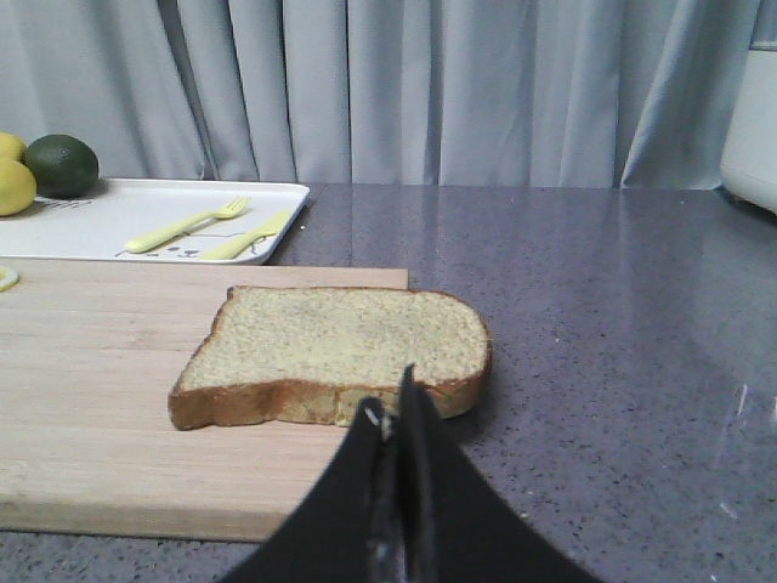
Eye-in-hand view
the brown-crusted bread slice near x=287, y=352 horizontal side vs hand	Left.
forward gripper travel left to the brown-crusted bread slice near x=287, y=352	6.1 in.
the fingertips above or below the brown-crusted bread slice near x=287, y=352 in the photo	Below.
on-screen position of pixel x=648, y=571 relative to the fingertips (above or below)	Below.
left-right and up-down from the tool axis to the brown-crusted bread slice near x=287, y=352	Left 2.0 in / down 2.4 in.
